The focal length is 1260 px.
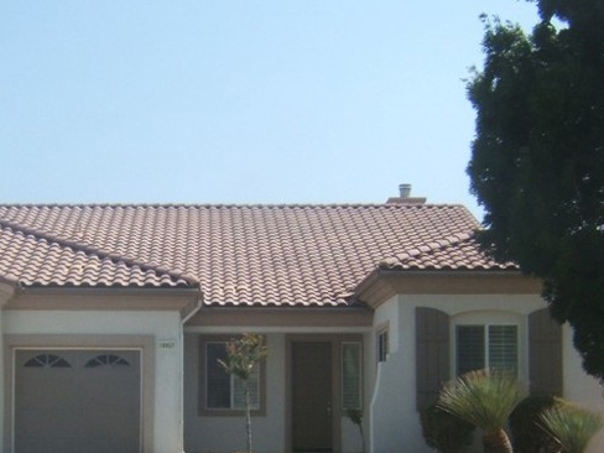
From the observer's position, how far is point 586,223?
14145 millimetres

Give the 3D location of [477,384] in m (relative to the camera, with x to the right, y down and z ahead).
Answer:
(2.89, 2.61, 20.78)

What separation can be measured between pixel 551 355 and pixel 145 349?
7.19 metres

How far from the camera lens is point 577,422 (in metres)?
20.6

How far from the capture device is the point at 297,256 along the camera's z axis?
27435 millimetres

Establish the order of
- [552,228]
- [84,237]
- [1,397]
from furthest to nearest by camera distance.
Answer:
[84,237] → [1,397] → [552,228]

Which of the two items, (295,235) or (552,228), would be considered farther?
(295,235)

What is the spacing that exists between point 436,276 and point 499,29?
740 cm

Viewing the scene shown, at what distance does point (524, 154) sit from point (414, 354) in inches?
318

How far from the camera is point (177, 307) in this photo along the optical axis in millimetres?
22337

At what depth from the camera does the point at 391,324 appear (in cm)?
2265

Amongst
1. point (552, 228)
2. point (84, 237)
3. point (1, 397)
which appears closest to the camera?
point (552, 228)

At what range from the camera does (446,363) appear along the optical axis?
2236cm

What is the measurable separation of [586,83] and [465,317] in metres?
9.07

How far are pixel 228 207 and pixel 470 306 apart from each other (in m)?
10.2

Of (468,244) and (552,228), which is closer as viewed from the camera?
(552,228)

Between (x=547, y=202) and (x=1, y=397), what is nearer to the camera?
(x=547, y=202)

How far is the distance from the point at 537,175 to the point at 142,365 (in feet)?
32.8

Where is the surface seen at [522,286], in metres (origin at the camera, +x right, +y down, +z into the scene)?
(3.95, 1.08, 22.66)

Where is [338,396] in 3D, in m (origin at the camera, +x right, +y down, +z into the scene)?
(0.72, 3.37, 24.86)

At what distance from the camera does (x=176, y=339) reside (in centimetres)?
2221

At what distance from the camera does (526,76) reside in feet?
49.4

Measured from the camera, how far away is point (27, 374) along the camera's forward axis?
72.5 feet
